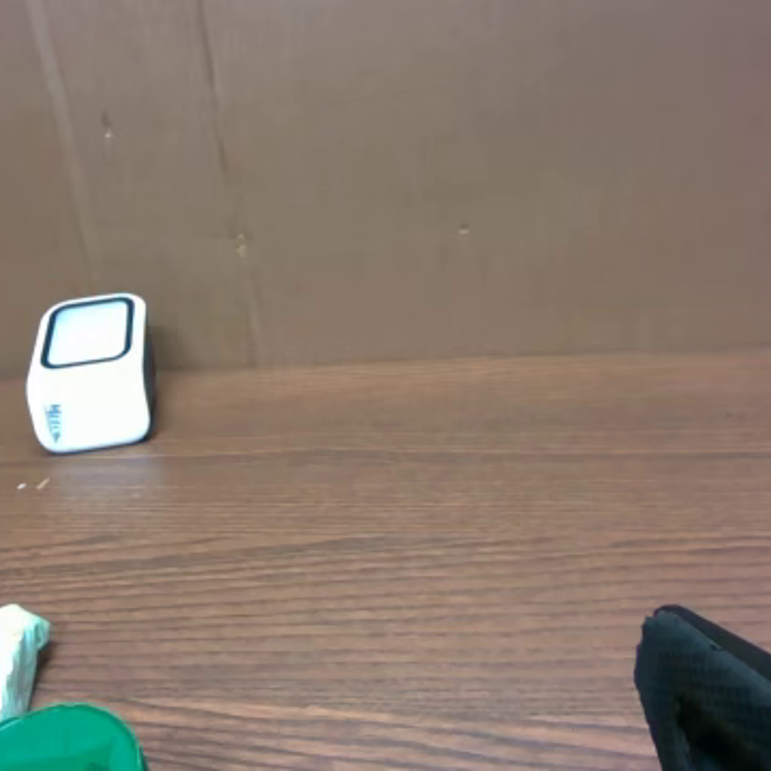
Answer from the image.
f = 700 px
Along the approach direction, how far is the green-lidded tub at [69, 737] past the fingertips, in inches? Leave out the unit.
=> 2.8
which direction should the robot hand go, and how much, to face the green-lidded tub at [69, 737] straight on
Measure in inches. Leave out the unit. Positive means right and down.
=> [-2.8, 4.3]
